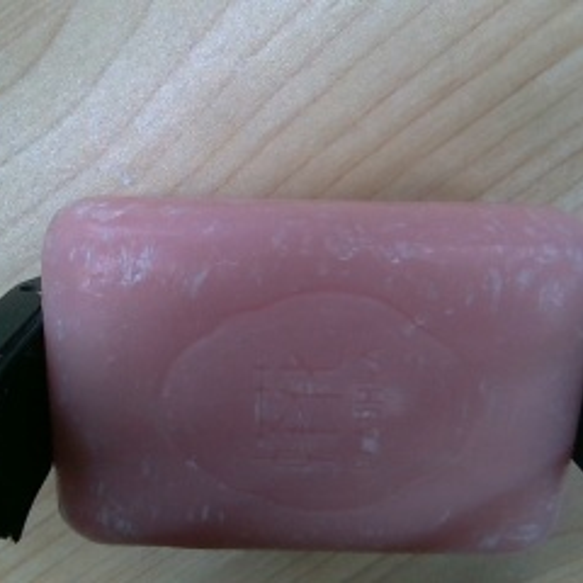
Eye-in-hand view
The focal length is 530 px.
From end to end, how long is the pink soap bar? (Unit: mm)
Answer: 73
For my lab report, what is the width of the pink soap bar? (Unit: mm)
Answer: 49
